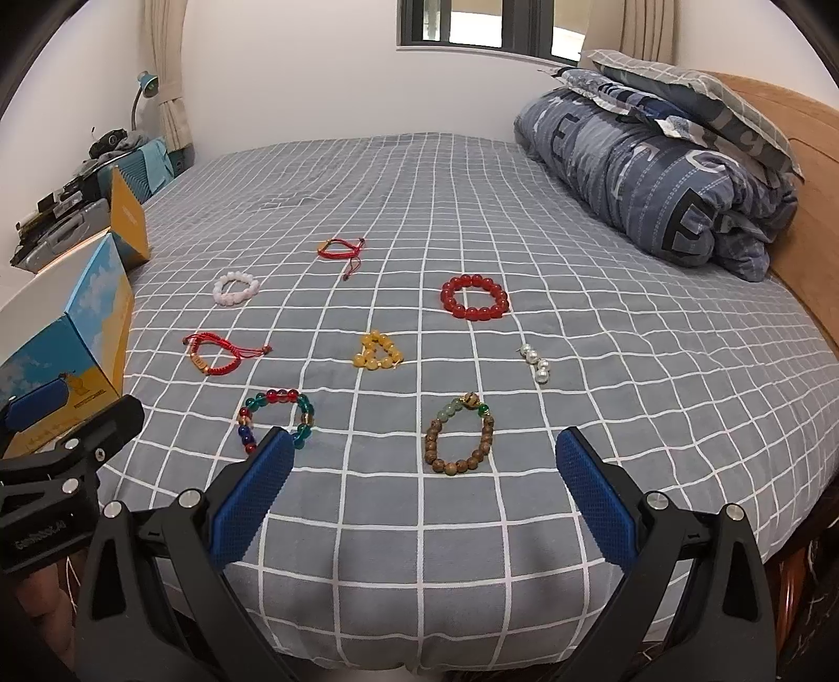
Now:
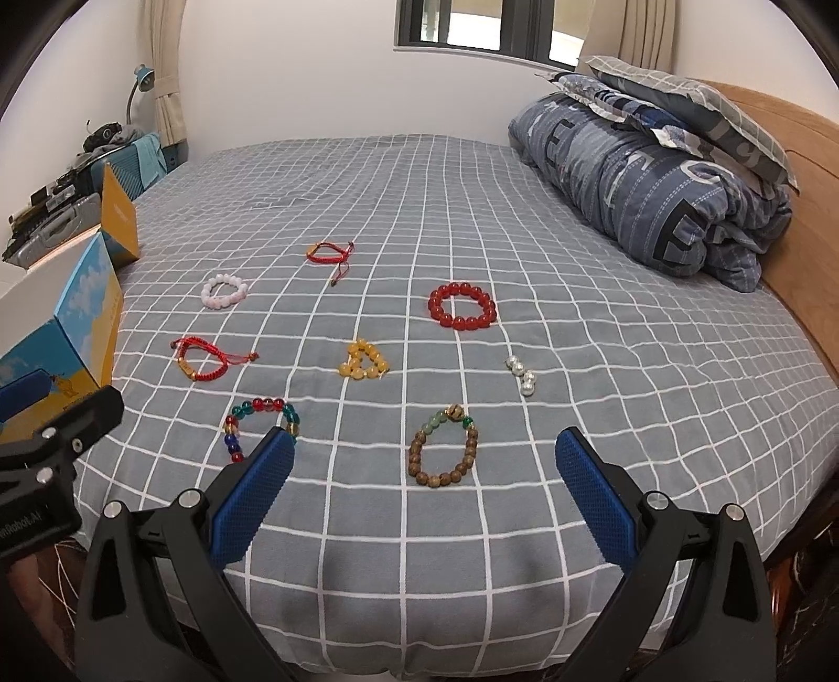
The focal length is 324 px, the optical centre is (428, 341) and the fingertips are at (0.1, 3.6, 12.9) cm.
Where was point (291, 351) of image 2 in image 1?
[304, 344]
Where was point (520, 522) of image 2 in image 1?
[538, 509]
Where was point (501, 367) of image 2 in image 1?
[515, 355]
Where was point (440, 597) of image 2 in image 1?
[458, 586]
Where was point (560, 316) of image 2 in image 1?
[572, 306]
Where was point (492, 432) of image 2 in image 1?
[507, 419]
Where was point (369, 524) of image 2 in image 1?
[385, 512]
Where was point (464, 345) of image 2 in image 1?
[478, 335]
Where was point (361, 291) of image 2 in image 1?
[373, 285]
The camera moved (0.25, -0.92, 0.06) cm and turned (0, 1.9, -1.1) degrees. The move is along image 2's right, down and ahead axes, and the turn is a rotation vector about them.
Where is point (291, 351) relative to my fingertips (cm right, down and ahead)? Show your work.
Match in image 1: (304, 344)
Lens distortion: small
Without the rotation = (304, 344) rotated by (0, -1.9, 1.1) degrees = (291, 342)
Disparity in y = 342 - 351 = -9 px, too small to triangulate
Depth by eye ≈ 28.1 cm
Right of the camera ≈ -12.7 cm
Down from the camera ≈ 0.9 cm
Offset = (right, down, depth) - fingertips = (-12.7, 0.9, 28.1) - (0.1, 3.6, 12.9) = (-12.8, -2.7, 15.2) cm
Would the fingertips close on that exact spot? no
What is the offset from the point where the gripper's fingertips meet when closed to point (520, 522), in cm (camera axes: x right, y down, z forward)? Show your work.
Match in image 1: (538, 509)
Lens distortion: too large to triangulate
Depth by eye ≈ 17.6 cm
Right of the camera ≈ 5.9 cm
Down from the camera ≈ 11.5 cm
Offset = (right, down, depth) - fingertips = (5.9, 11.5, 17.6) - (0.1, 3.6, 12.9) = (5.8, 7.9, 4.7) cm
Would the fingertips close on that exact spot? no
